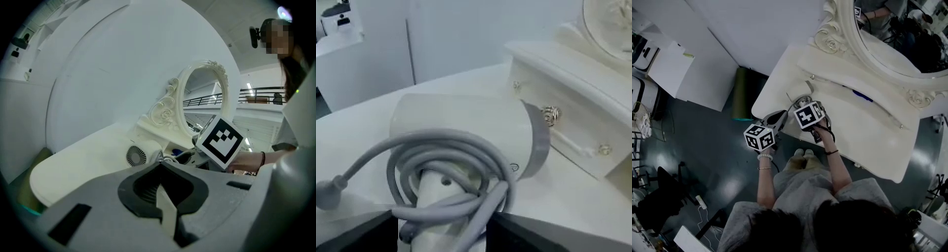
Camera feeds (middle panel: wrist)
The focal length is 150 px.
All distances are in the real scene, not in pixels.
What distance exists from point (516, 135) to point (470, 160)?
0.039 metres

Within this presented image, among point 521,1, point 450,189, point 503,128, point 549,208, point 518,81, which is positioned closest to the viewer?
point 450,189

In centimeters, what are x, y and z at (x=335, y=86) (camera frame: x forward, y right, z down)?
(63.1, -74.3, -23.8)

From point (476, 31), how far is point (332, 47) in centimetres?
80.8

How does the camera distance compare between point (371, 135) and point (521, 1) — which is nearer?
point (371, 135)

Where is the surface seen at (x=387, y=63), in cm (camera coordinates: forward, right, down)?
(76.1, -47.7, -37.3)

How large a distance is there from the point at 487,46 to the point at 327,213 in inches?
18.23

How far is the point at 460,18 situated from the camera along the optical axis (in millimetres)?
425

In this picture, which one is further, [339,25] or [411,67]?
[339,25]

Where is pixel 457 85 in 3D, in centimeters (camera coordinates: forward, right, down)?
(28.4, -3.0, -7.6)

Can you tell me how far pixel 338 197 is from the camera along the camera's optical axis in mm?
96

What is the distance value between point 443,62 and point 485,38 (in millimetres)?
252

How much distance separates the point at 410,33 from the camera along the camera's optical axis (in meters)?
0.729

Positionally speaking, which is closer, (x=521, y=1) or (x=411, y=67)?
(x=521, y=1)

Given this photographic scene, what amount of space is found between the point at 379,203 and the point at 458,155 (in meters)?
0.099

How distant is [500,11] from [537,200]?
0.382 metres

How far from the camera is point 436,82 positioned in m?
0.288

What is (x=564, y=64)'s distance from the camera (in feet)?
0.508

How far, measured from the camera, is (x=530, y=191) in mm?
144

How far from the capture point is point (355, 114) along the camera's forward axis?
0.655 feet

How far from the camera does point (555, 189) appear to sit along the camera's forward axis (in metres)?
0.148

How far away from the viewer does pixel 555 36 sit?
9.63 inches

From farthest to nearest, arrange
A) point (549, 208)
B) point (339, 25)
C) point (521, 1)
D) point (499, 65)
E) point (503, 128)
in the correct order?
point (339, 25), point (499, 65), point (521, 1), point (549, 208), point (503, 128)
